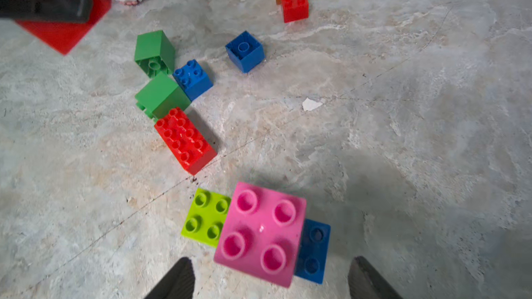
The scene depth at the lime brick located at 206,217 is 16.1 cm.
The gripper's remaining advance to be level with the pink brick located at 262,231 is 1.5 cm.
The horizontal and vertical correction to target the pink brick located at 262,231 is 0.2 cm left and 0.5 cm up.
To grasp the blue brick located at 313,252, the jaws have to slide right.
